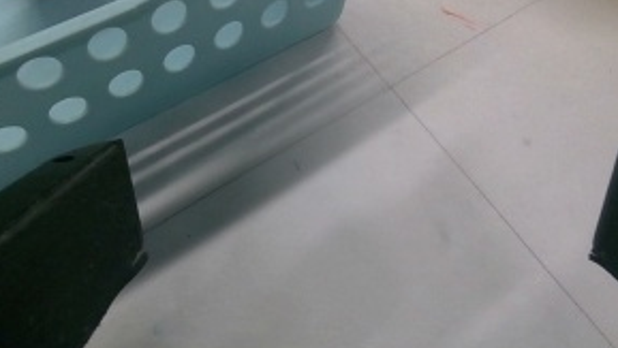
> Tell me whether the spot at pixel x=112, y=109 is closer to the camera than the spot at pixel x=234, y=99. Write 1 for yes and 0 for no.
1
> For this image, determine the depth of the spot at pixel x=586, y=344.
11.9 cm
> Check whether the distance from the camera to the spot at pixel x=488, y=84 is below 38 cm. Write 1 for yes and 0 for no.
1
